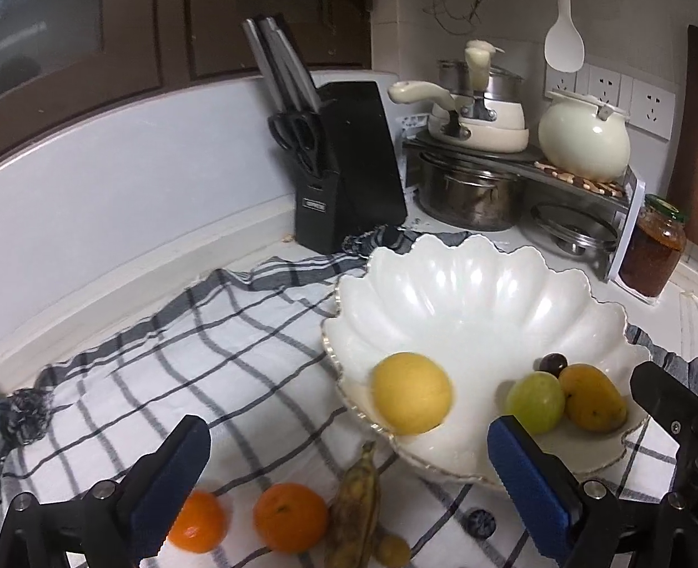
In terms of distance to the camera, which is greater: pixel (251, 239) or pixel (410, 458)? pixel (251, 239)
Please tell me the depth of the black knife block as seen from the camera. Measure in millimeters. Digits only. 410
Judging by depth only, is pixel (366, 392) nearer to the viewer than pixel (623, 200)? Yes.
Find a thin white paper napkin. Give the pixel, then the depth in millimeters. Not in view.
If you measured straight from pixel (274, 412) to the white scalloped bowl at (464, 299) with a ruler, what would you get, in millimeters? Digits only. 227
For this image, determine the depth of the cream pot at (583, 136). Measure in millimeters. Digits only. 375
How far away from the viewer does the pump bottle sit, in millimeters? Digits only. No pump bottle in this image.
